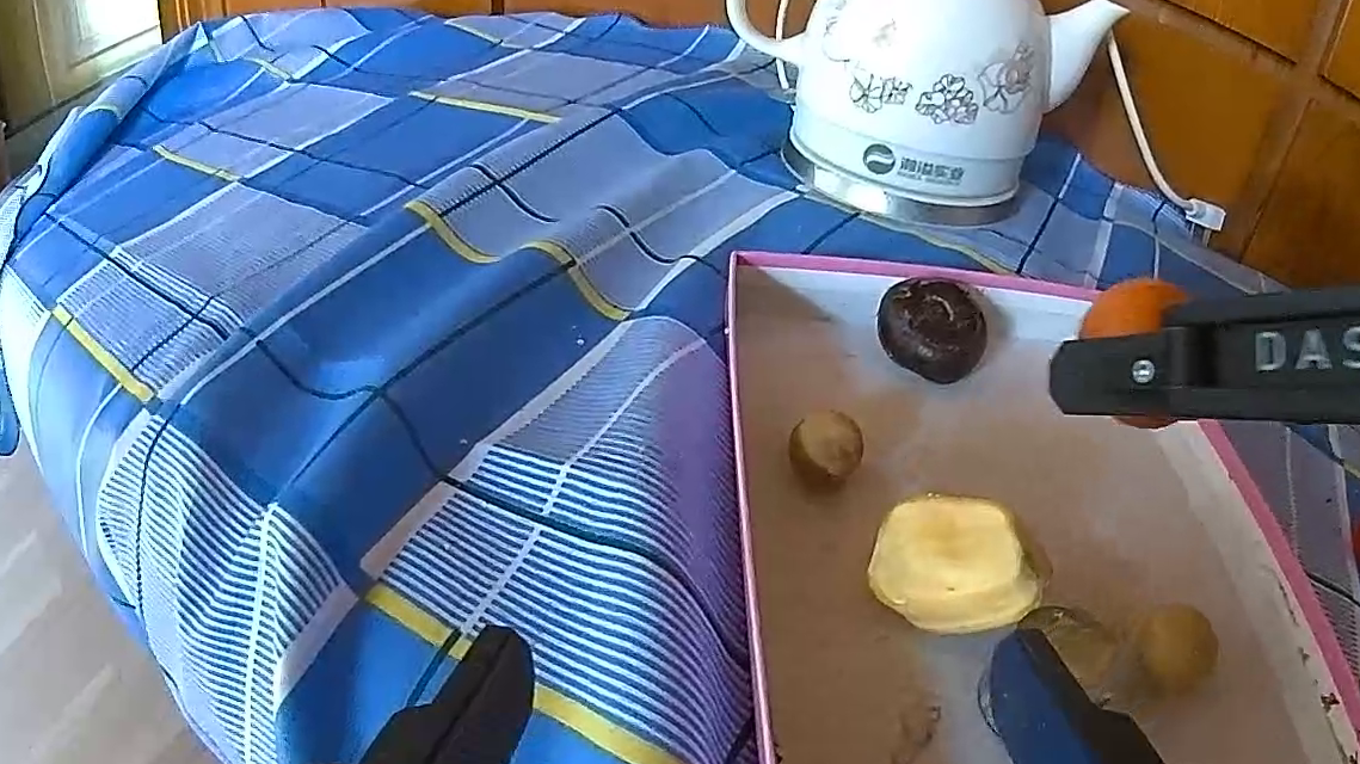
**Question:** How much is the width of the dark round fruit near 929,319? Round it. Reply in plain English.
**Answer:** It measures about 4 centimeters.

**Question:** Between the white kettle near 929,54 and the dark round fruit near 929,319, which is at greater depth? Reply in plain English.
**Answer:** The white kettle is further.

**Question:** What is the true 3D distance from the small brown fruit near 823,448 to the dark round fruit near 929,319? Round it. Reply in plain English.
**Answer:** Looks like 9 centimeters.

**Question:** From this vantage point, how far off is the small brown fruit near 823,448? Round it. Reply in plain English.
**Answer:** That's 23 centimeters.

**Question:** Is the small brown fruit near 823,448 more than 1 centimeter wide, edge to edge?
**Answer:** yes

